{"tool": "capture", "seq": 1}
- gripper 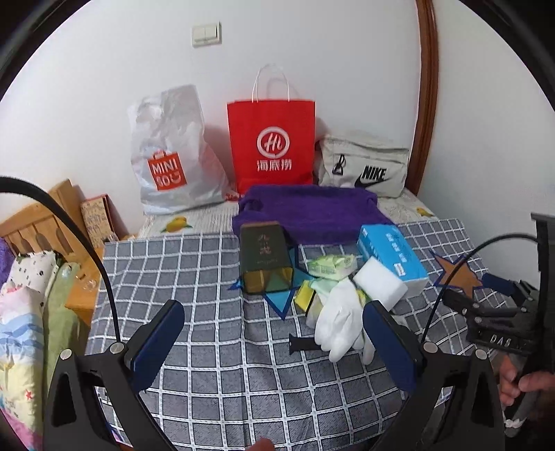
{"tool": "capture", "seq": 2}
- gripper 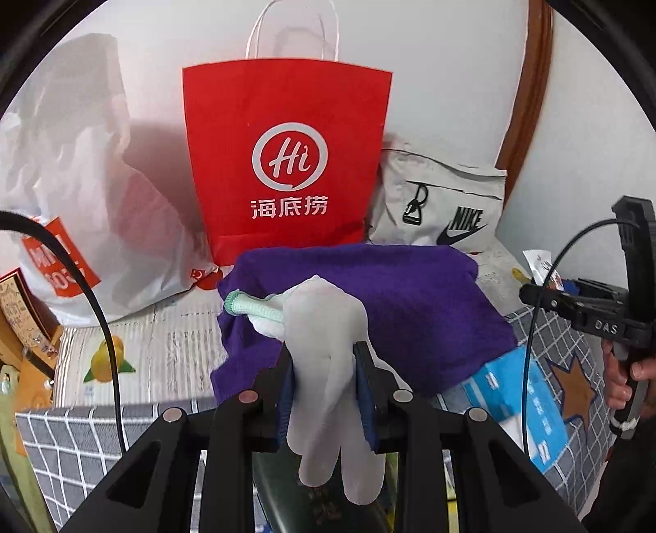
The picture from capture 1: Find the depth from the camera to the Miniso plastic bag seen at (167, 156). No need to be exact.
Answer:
42 centimeters
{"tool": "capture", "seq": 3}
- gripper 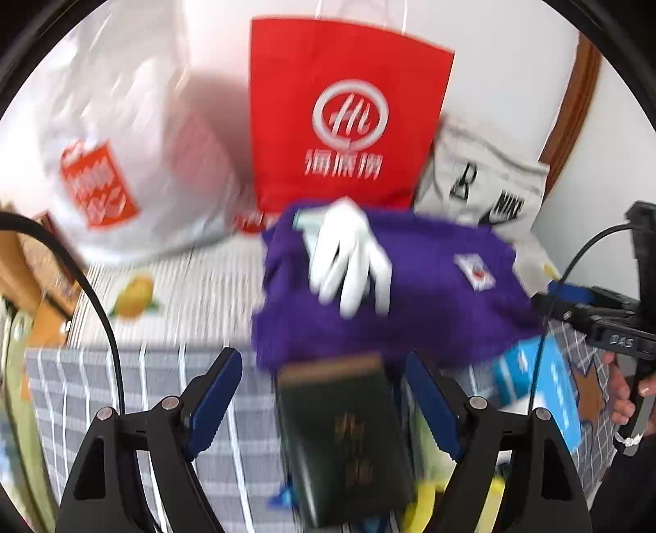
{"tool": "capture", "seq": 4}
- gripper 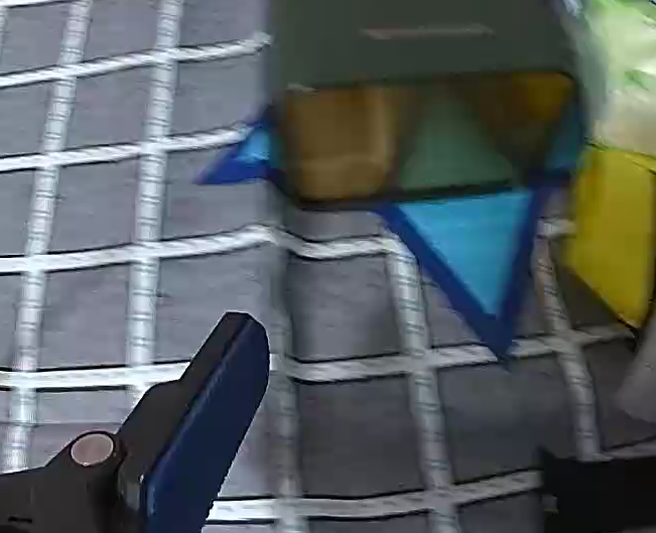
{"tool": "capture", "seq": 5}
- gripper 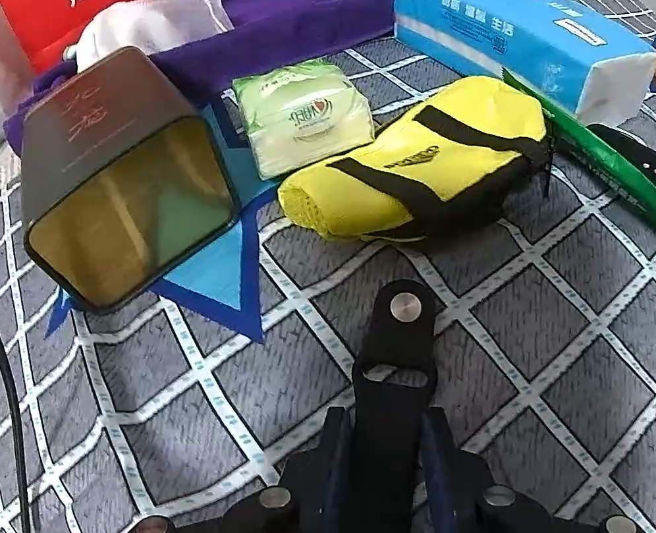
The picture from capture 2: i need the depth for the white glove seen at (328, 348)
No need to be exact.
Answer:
10 centimeters
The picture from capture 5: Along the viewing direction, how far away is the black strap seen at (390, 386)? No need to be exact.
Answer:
12 centimeters
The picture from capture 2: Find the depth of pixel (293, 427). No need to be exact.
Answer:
10 centimeters
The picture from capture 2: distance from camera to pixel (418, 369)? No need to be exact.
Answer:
26 centimeters
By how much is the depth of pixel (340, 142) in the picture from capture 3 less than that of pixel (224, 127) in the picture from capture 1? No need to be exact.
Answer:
33 centimeters
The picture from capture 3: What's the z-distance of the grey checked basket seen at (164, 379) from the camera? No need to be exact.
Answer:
18 centimeters
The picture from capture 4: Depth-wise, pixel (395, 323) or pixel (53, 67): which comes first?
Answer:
Pixel (395, 323)
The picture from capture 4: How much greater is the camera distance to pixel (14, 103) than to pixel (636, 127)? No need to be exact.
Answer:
5 centimeters
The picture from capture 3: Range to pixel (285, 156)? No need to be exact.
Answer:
27 centimeters
